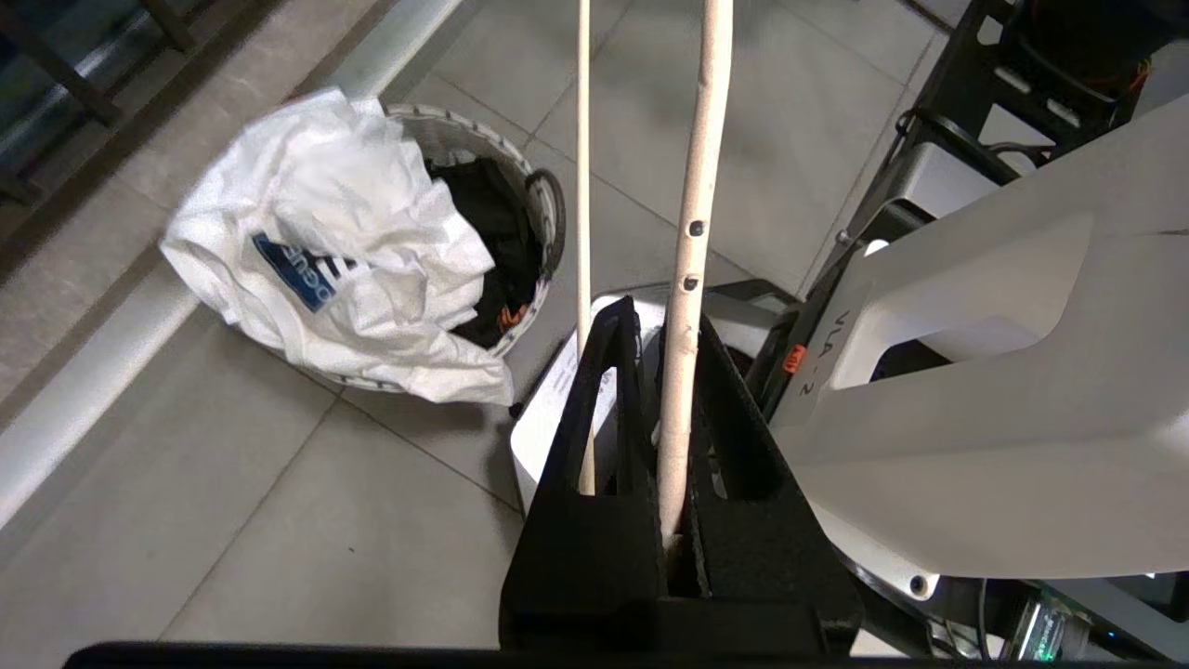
Longest visible extent of the white garment?

approx. 44.2 cm

